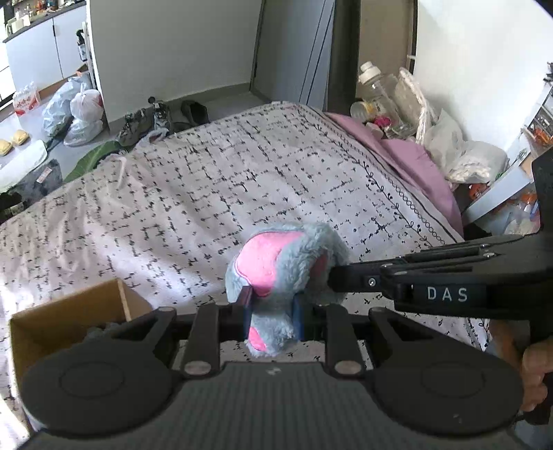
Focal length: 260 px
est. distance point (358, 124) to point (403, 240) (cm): 32.0
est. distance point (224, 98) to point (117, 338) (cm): 163.3
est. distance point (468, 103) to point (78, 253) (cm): 107.8
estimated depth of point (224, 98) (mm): 1432
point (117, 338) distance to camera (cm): 6.9
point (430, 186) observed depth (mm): 493
